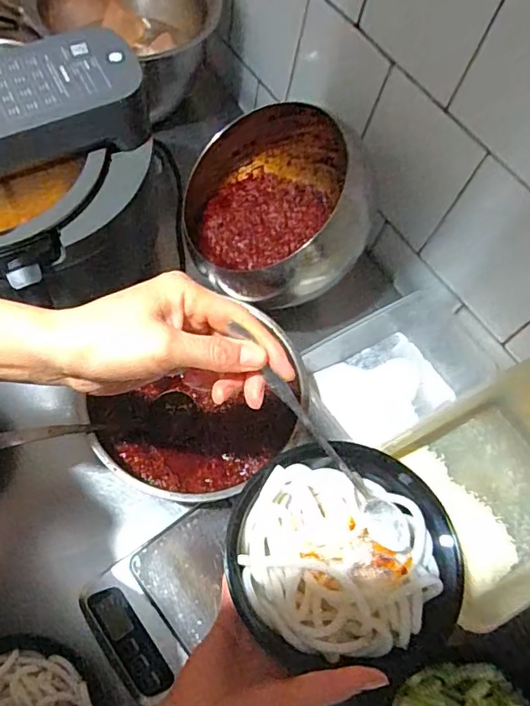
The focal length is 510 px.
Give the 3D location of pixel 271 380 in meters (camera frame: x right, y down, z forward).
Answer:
(0.001, 0.020, 0.324)

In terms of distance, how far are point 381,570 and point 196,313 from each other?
0.739 ft

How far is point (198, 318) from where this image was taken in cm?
31.2

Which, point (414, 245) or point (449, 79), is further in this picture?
point (414, 245)

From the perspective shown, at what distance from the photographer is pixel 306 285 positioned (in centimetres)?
59.1

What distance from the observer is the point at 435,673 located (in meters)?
0.453

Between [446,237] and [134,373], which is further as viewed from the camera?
[446,237]

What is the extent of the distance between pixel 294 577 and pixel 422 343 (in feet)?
1.391

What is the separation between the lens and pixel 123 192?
54.6 cm

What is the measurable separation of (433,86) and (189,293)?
446 millimetres

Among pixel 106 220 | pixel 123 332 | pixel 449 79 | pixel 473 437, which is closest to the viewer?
pixel 123 332

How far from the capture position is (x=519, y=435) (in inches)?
26.69

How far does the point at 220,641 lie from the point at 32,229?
42.0 cm

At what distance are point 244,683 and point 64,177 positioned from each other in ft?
1.664

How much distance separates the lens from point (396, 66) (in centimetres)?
64.5

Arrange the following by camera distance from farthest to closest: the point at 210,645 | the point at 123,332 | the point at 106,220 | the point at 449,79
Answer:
1. the point at 449,79
2. the point at 106,220
3. the point at 210,645
4. the point at 123,332

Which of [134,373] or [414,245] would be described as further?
[414,245]

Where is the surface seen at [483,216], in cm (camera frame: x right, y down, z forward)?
(22.9, -14.0, 63.1)

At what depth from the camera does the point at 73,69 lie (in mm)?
547

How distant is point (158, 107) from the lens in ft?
2.616

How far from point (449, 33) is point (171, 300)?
1.504 ft

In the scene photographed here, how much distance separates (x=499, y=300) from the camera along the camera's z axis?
2.141 ft

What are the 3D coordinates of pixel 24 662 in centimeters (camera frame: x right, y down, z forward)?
(-22.8, 29.5, 41.5)
